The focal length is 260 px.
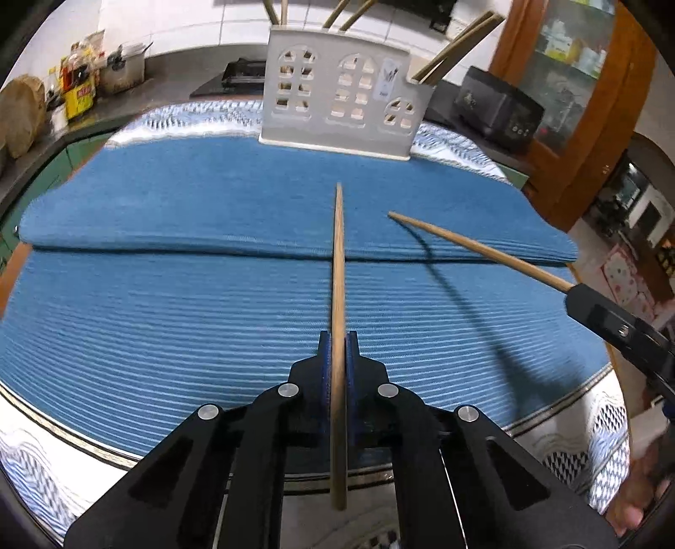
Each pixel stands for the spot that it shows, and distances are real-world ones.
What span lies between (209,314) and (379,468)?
130 mm

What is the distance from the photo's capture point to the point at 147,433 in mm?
88

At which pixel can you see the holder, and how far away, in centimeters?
(341, 110), 24.4 centimeters

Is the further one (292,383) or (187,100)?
(187,100)

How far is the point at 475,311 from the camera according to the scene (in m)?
0.184

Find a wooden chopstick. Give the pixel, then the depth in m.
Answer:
(339, 253), 0.172 m

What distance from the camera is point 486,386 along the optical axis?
0.145 metres

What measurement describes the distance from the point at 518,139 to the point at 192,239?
3.163ft

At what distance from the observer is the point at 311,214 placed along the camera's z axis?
20.1cm

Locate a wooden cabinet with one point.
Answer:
[591,63]

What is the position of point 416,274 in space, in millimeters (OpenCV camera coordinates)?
(58, 1, 194)

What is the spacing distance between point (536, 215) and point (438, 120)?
1.578 ft

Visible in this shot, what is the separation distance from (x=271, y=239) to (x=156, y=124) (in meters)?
0.331

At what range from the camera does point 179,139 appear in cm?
25.2

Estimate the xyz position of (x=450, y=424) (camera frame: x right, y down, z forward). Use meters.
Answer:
(0.033, 0.046, 0.064)

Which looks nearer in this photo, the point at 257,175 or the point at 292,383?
the point at 292,383

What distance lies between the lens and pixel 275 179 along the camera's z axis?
22.3 cm

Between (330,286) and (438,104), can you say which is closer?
(330,286)

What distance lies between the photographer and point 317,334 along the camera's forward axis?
149 mm

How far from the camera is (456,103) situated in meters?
0.761

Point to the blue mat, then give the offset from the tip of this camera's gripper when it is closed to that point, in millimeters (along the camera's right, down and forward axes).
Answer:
(168, 317), offset (-105, -8, 2)
